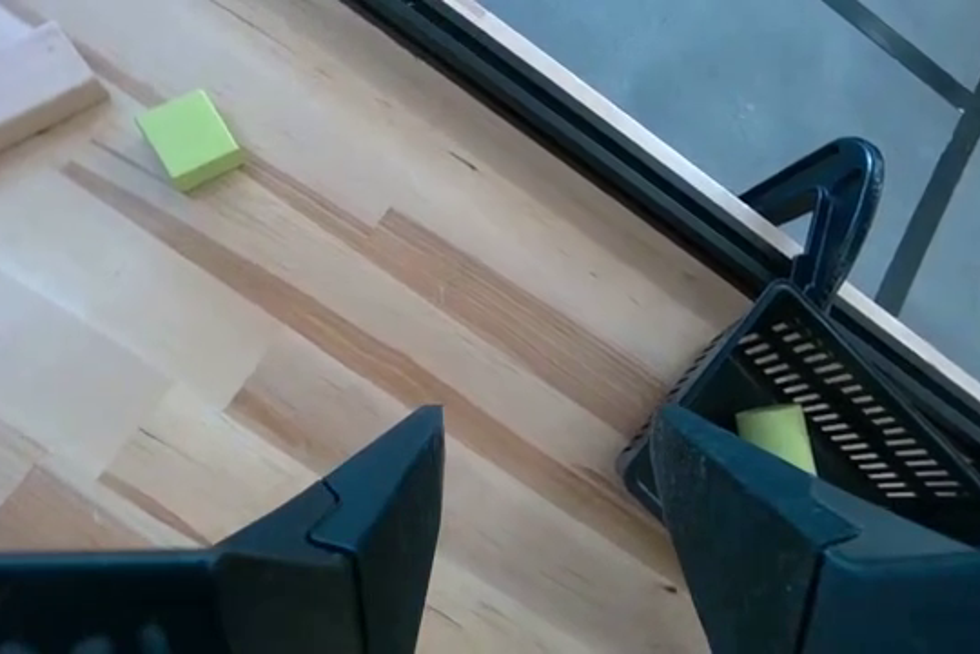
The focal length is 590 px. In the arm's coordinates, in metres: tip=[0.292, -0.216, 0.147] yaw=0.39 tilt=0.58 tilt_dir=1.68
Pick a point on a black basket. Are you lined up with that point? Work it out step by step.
Black basket: pixel (781, 360)
Going straight down, the gripper lands at: (460, 438)
Gap right in the image ≈ 0.146 m
Gap up in the image ≈ 0.035 m
Image right, in the arm's axes = (cos(yaw), sin(yaw)) = (cos(0.39), sin(0.39)) = (0.925, 0.380)
Image up, in the arm's axes = (-sin(yaw), cos(yaw)) = (-0.380, 0.925)
Move = gap right × image right + gap up × image up = 0.146 × (0.925, 0.380) + 0.035 × (-0.380, 0.925) = (0.122, 0.088) m
Goal = tip + move = (0.292, -0.216) + (0.122, 0.088) = (0.414, -0.128) m
Length of the move = √(0.122² + 0.088²) = 0.150 m
Lined up (within 0.02 m)? 0.150 ≥ 0.02, so no
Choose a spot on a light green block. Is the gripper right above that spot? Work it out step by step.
Light green block: pixel (184, 128)
Going straight down, the gripper lands at: (460, 438)
Gap right in the image ≈ -0.118 m
Gap up in the image ≈ 0.125 m
Image right, in the arm's axes = (cos(yaw), sin(yaw)) = (cos(0.39), sin(0.39)) = (0.925, 0.380)
Image up, in the arm's axes = (-sin(yaw), cos(yaw)) = (-0.380, 0.925)
Move = gap right × image right + gap up × image up = -0.118 × (0.925, 0.380) + 0.125 × (-0.380, 0.925) = (-0.157, 0.071) m
Goal = tip + move = (0.292, -0.216) + (-0.157, 0.071) = (0.135, -0.145) m
Length of the move = √((-0.157)² + 0.071²) = 0.172 m
Lined up (within 0.02 m)? 0.172 ≥ 0.02, so no
